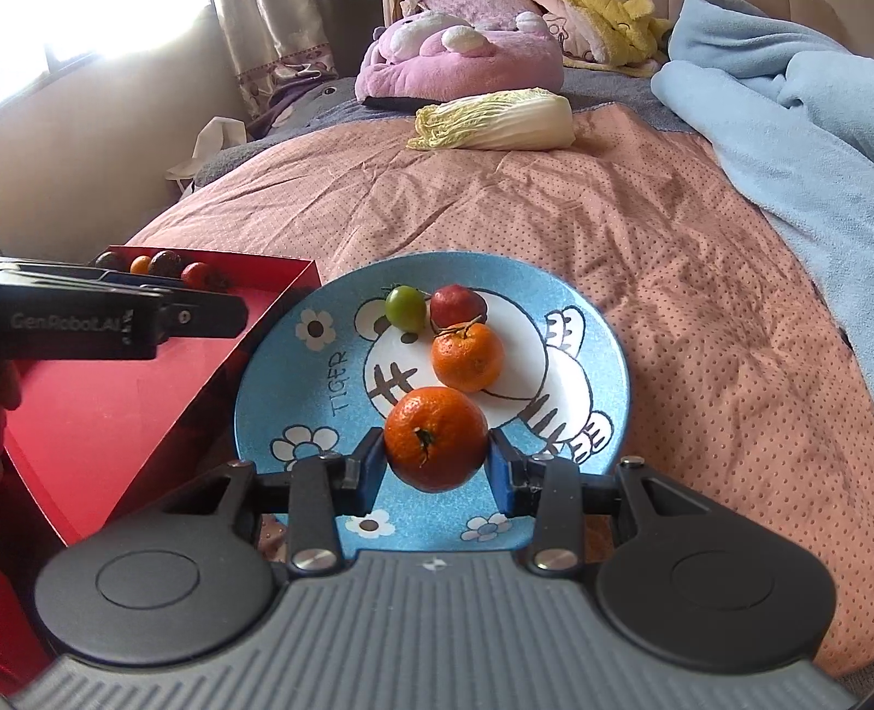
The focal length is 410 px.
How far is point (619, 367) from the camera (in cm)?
18.4
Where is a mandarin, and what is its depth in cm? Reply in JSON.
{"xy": [435, 445], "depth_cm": 12.3}
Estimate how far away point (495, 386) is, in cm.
22.2
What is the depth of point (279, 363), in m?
0.231
